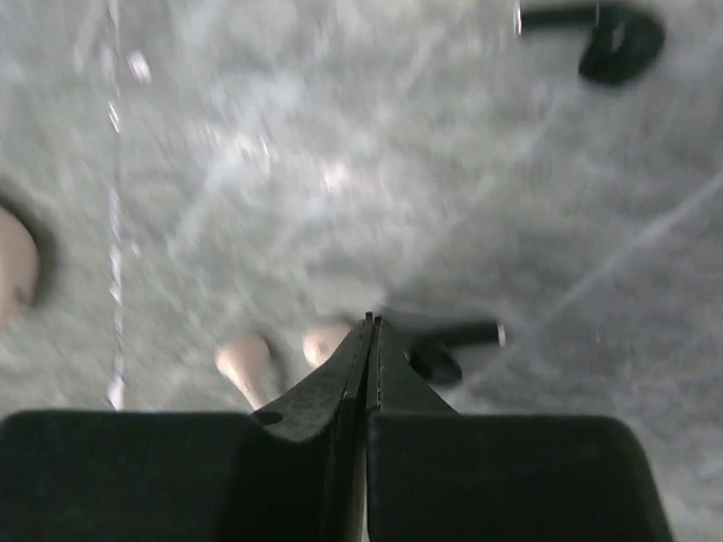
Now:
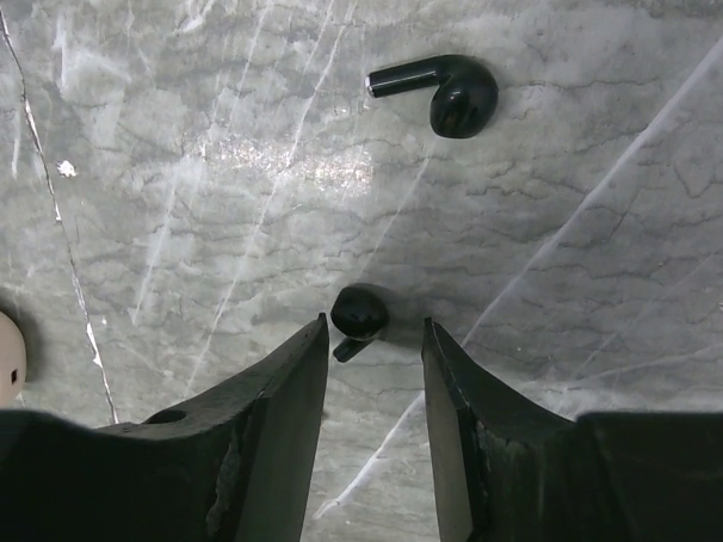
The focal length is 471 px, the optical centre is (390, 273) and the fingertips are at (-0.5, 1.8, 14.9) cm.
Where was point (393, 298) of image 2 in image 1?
[474, 263]
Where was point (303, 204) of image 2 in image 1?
[402, 145]
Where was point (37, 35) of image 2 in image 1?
out of view
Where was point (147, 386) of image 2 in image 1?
[165, 329]
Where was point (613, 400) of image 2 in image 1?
[685, 408]
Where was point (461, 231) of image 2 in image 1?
[569, 197]
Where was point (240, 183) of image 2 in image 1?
[337, 112]
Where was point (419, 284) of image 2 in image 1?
[508, 251]
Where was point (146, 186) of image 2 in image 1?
[227, 100]
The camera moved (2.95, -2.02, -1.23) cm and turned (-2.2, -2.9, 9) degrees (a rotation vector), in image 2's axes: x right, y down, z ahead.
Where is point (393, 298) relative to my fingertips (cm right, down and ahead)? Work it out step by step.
Match in image 1: (474, 263)
Lens distortion: small
Corrected for the turn = (474, 263) rotated by (2.2, 2.9, -9) degrees = (495, 230)
Disparity in x = 495 - 393 = 102 px
Pixels from centre = 495 - 390 = 105 px
Depth = (focal length * move right - pixels from centre * move ahead) / disparity = (471 * 2.95 - 105 * (-1.23)) / 102 = (1389.45 - (-129.15)) / 102 = 1518.6 / 102 = 14.9 cm
Right of the camera = (x - centre x) * depth / focal length = (393 - 390) * 14.9 / 471 = 0.1 cm
Down from the camera = (y - centre y) * depth / focal length = (298 - 273) * 14.9 / 471 = 0.8 cm
Offset = (right, down, depth) - fingertips = (0.1, 0.8, 14.9) - (-0.5, 1.8, 14.9) = (0.6, -1.0, 0.0) cm
Would the fingertips close on that exact spot? maybe
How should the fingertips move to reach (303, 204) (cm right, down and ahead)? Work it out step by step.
Match in image 1: (402, 145)
Lens distortion: small
Corrected for the turn = (402, 145) rotated by (2.2, 2.9, -9) degrees = (404, 123)
Disparity in x = 404 - 303 = 101 px
Pixels from centre = 404 - 390 = 14 px
Depth = (focal length * move right - pixels from centre * move ahead) / disparity = (471 * 2.95 - 14 * (-1.23)) / 101 = (1389.45 - (-17.22)) / 101 = 1406.67 / 101 = 13.9 cm
Right of the camera = (x - centre x) * depth / focal length = (303 - 390) * 13.9 / 471 = -2.6 cm
Down from the camera = (y - centre y) * depth / focal length = (204 - 273) * 13.9 / 471 = -2.0 cm
Offset = (right, down, depth) - fingertips = (-2.6, -2.0, 13.9) - (-0.5, 1.8, 14.9) = (-2.1, -3.8, -1.0) cm
Would the fingertips close on that exact spot? no
